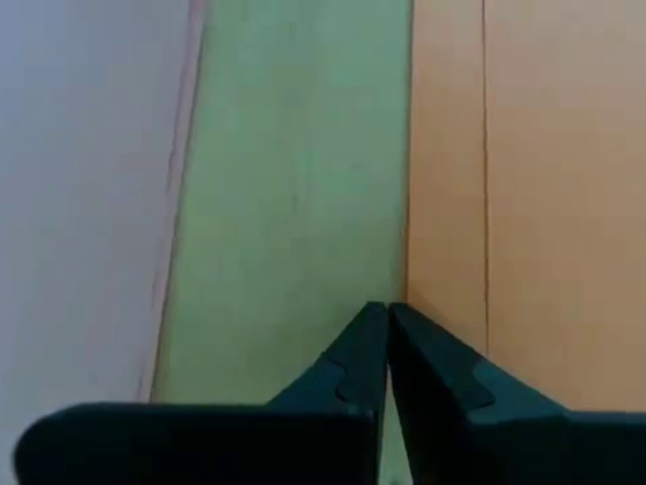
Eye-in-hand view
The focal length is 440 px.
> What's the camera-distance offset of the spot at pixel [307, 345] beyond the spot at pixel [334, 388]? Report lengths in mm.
~42 millimeters
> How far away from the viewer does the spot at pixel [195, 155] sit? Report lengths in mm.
~109 millimeters
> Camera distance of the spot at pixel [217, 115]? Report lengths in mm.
~109 millimeters
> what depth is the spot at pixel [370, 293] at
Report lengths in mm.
~105 millimeters
